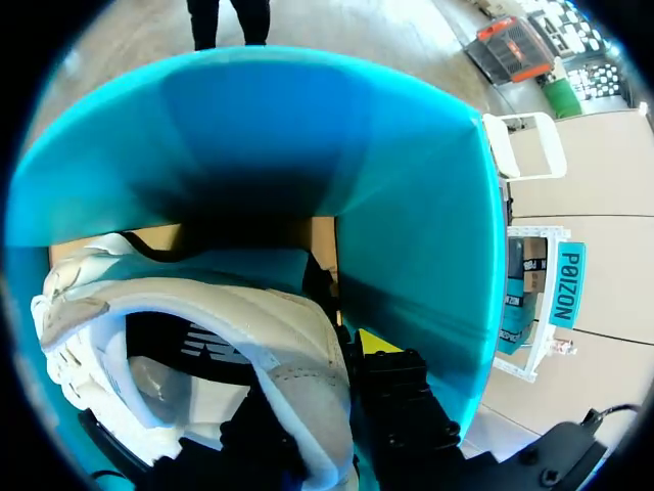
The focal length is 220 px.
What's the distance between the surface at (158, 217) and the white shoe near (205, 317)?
about 10.9cm
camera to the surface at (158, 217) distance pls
about 11.1cm
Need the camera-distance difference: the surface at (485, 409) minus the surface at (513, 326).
about 30.4cm
